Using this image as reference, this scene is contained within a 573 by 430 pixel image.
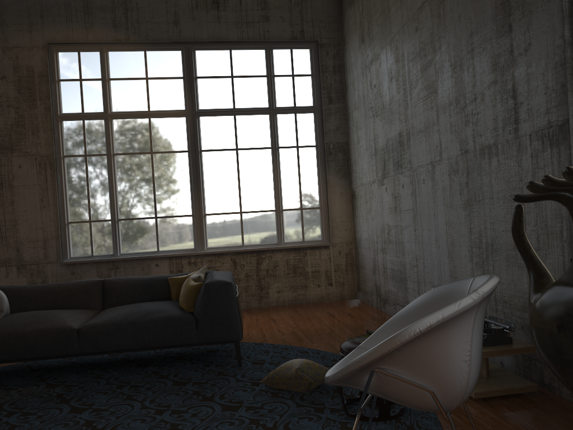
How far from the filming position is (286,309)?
25.4 ft

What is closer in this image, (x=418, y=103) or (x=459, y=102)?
(x=459, y=102)

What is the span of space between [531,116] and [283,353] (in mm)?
3135

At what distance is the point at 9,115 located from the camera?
756 cm

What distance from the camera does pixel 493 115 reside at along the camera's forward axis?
13.2ft

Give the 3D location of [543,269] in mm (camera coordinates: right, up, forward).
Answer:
(1451, -218, 2799)

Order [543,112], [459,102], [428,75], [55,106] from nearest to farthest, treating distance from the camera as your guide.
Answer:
[543,112] < [459,102] < [428,75] < [55,106]

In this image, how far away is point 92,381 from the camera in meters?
4.51

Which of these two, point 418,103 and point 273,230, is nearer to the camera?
point 418,103

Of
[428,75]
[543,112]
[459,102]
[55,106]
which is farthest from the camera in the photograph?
[55,106]

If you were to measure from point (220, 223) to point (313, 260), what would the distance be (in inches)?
64.6

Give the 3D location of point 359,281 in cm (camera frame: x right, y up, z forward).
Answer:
(120, -83, 817)

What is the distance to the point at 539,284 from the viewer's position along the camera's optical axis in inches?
109

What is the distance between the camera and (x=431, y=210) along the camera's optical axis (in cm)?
530

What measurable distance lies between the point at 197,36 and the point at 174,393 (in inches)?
235

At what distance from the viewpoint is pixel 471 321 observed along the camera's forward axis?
6.54 feet

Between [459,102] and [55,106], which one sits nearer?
[459,102]

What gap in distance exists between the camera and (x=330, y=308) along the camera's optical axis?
762cm

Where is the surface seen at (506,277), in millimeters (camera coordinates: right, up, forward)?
(1773, -379, 4004)

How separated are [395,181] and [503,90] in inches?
97.7

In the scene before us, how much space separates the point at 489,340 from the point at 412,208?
8.18ft

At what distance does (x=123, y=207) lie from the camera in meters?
7.87

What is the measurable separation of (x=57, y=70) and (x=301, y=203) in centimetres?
435
